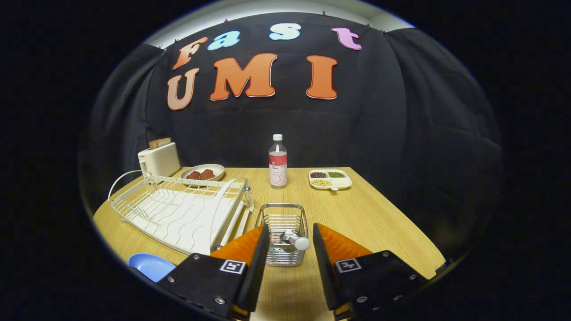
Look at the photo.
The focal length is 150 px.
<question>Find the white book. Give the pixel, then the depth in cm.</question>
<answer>Not in frame</answer>
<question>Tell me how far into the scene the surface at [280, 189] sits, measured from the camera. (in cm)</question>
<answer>About 46.4 cm</answer>
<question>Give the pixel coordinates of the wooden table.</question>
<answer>[357, 214]</answer>
